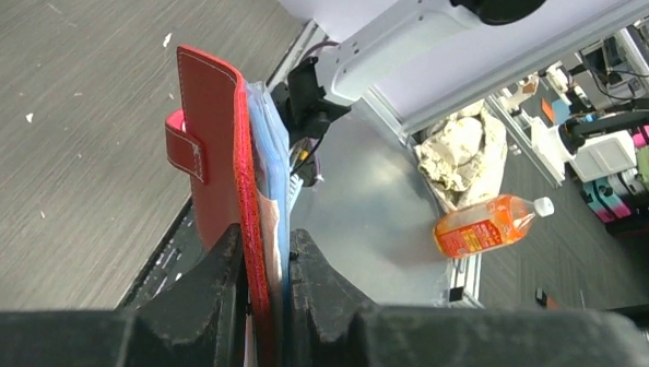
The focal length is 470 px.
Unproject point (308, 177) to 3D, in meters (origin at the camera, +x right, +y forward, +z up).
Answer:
(-0.027, 0.736, 0.010)

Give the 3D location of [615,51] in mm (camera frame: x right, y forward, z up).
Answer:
(547, 951, 250)

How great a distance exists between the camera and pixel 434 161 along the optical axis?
3.272ft

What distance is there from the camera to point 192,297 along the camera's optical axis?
86 millimetres

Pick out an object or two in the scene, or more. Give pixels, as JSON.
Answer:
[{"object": "card holder", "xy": [216, 146]}]

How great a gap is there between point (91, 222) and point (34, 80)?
16.8 centimetres

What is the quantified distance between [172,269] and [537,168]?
4.285 ft

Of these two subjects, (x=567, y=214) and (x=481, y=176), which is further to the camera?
(x=567, y=214)

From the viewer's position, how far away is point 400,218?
0.891 meters

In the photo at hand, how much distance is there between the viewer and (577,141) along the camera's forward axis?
1.491 m

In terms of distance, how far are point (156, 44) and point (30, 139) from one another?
0.762 feet

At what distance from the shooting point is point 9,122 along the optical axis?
443mm

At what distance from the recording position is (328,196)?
76.3cm

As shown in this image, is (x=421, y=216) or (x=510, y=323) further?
(x=421, y=216)

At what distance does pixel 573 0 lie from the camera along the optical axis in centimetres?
77.2

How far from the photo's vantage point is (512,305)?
10.373 ft

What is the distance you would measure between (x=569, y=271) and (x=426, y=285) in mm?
3724

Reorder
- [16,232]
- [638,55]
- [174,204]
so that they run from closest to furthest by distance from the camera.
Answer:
[16,232] → [174,204] → [638,55]
